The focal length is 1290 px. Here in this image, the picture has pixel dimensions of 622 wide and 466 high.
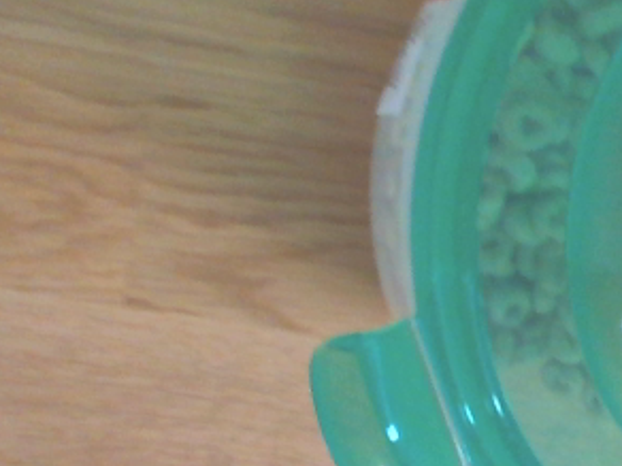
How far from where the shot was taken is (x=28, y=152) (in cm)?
30.4

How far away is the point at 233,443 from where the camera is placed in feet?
1.080

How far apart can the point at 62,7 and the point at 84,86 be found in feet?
0.060

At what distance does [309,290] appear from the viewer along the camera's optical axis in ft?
1.092

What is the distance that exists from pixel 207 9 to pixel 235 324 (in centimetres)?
7.8

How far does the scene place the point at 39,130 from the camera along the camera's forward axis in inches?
11.98

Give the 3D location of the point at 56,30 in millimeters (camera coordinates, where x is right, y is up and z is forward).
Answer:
(-58, 46, 304)

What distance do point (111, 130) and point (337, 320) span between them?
0.076 m

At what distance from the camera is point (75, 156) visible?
30.8 centimetres

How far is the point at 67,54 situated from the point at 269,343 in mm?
86

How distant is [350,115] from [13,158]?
0.084 meters

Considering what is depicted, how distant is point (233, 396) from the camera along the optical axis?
32.8 centimetres

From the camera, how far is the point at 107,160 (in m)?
0.311

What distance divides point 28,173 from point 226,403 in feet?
0.246

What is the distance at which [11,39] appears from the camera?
300 mm

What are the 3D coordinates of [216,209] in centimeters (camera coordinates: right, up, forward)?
(-2.3, 0.6, 32.1)

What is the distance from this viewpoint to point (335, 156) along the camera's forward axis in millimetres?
333

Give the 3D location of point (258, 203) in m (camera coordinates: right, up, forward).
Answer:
(-0.013, 0.007, 0.325)
